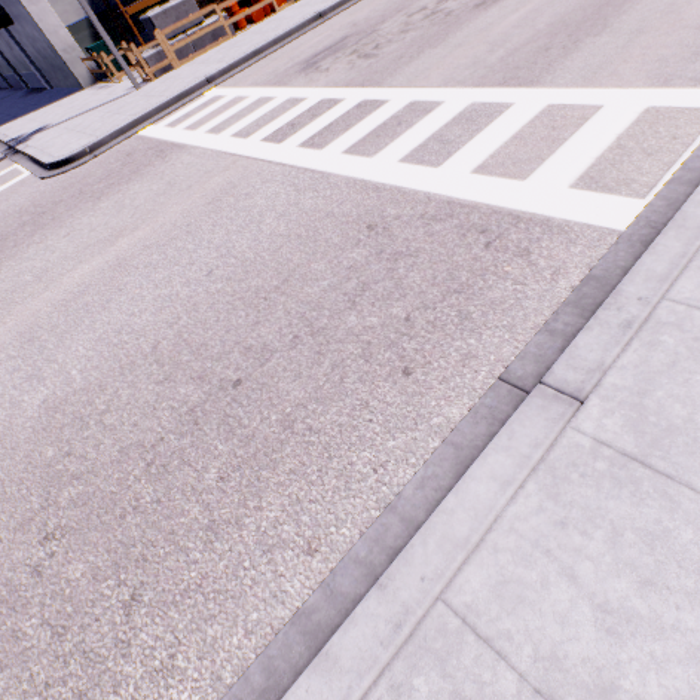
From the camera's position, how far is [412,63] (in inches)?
392

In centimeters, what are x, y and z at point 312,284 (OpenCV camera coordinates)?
(-41, -79, 563)

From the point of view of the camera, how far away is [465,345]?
4.10m

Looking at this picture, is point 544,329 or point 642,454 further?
point 544,329

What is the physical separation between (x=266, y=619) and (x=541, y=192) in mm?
4869

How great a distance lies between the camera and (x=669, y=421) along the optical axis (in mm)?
2730

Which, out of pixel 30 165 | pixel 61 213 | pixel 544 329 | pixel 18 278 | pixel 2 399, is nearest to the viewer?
pixel 544 329

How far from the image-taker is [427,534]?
113 inches

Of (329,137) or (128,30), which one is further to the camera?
(128,30)

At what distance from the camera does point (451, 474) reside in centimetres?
329

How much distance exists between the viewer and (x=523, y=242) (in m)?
4.71

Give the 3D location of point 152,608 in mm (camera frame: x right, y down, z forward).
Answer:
(-1388, 1834, 3618)

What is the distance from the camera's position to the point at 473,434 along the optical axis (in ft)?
11.2

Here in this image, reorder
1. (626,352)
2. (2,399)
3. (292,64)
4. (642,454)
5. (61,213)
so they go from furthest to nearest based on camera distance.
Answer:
(292,64) > (61,213) > (2,399) > (626,352) > (642,454)

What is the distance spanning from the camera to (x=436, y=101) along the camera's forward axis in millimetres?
8041

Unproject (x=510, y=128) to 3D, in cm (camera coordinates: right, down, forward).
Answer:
(229, -315, 644)

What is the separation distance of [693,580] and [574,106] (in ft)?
20.3

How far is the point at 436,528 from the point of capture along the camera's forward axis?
2862 mm

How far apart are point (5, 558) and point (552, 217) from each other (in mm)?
6073

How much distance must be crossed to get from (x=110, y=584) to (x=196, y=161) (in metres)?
9.00

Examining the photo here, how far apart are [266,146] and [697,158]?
759 cm

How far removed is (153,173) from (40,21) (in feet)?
58.5

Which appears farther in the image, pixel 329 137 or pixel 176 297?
pixel 329 137
